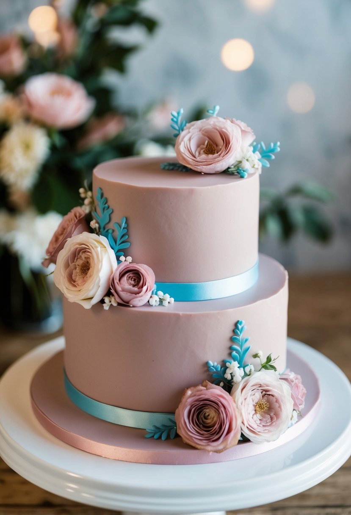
Does the round cake board @ (135,439) lie beyond 70 inches of the camera? Yes or no?
Answer:
No
Estimate the distance from the camera to the dusty rose cake.
Answer:
It's 31 inches away.
Give the 3D distance separating the cake bottom tier @ (170,342) and the round cake board @ (135,439).
Answer:
About 4 inches apart.
quick q: the cake bottom tier @ (170,342) under 20 inches from the cam? Yes or no?
Answer:
No
Please tell me the depth of the blue satin ribbon @ (114,411) as seen from the camera.
Answer:
Approximately 31 inches.
How far off is the blue satin ribbon @ (114,411) from pixel (22,404)?
Answer:
Around 5 inches, point to point.
the depth at pixel (103,195)?
Answer:
I'd say 31 inches.
